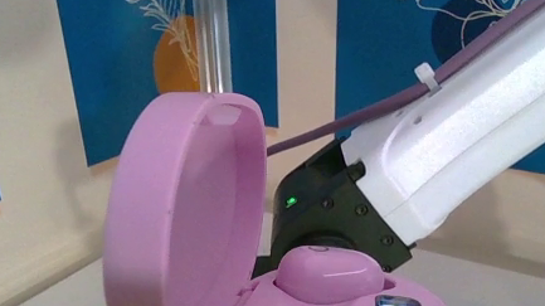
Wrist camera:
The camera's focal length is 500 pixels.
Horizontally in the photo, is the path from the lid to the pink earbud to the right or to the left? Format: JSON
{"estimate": "right"}
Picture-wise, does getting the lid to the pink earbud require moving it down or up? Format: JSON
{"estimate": "down"}
